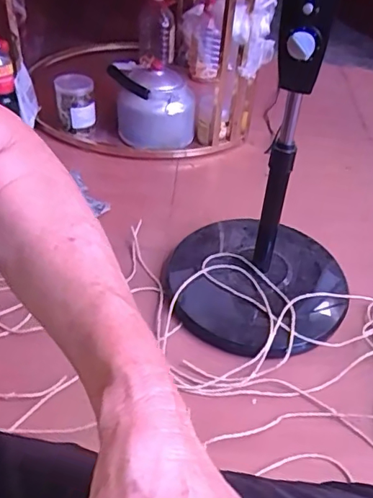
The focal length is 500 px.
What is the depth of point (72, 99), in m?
1.26
